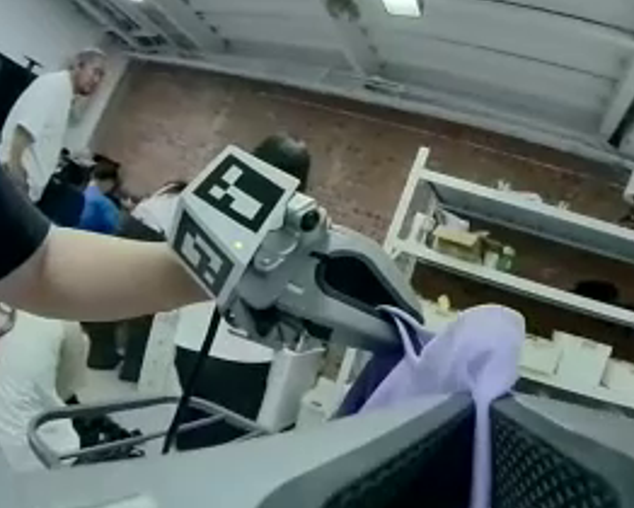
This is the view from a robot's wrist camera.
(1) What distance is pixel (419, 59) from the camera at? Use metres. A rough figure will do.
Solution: Roughly 2.6 metres.
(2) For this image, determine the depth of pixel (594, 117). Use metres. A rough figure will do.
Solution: Roughly 2.0 metres.
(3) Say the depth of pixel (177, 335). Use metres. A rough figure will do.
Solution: Roughly 2.4 metres.
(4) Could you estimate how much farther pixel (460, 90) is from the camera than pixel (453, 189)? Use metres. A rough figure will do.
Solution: Roughly 0.6 metres.
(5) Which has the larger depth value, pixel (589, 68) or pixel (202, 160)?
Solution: Pixel (202, 160).
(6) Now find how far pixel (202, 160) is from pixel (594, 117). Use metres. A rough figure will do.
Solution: Roughly 3.5 metres.
